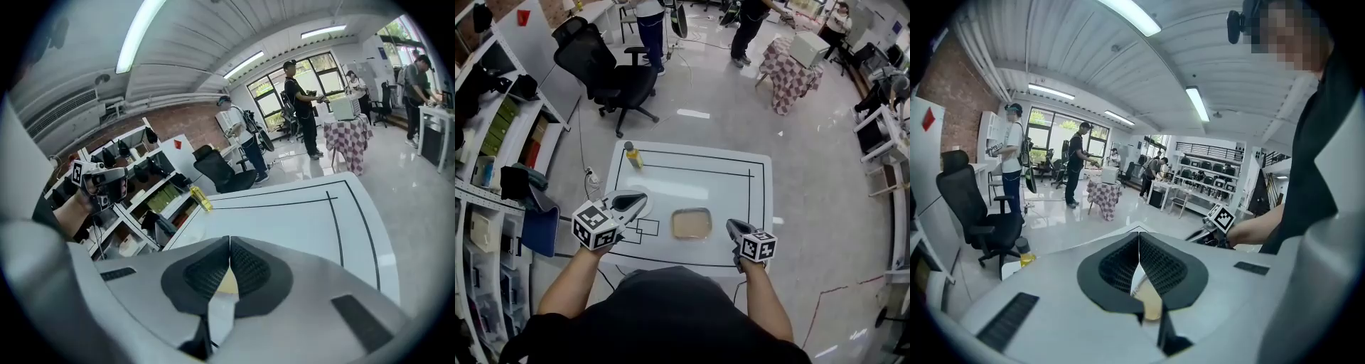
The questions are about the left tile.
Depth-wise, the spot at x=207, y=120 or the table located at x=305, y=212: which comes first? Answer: the table located at x=305, y=212
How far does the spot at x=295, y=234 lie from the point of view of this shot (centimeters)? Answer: roughly 25.2cm
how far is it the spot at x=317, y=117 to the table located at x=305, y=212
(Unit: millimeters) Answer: roughly 5268mm
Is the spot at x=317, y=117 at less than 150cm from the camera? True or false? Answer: false
